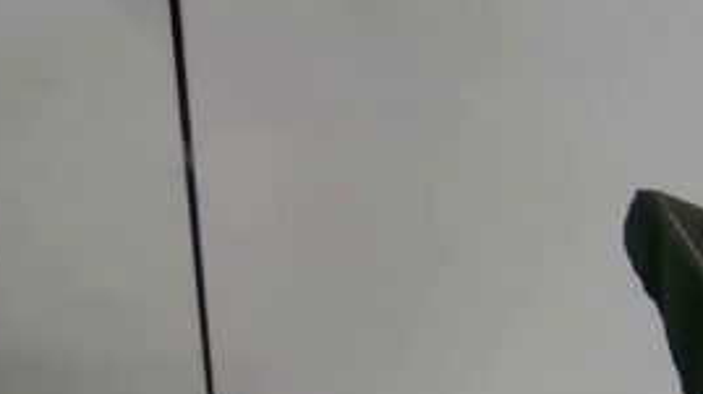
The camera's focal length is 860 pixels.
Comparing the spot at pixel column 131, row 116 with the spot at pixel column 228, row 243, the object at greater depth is the spot at pixel column 228, row 243.
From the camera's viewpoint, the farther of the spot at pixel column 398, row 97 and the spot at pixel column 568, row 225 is the spot at pixel column 568, row 225.
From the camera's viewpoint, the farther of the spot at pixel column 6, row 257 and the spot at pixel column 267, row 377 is the spot at pixel column 267, row 377.
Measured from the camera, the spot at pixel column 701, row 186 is 16 inches away.
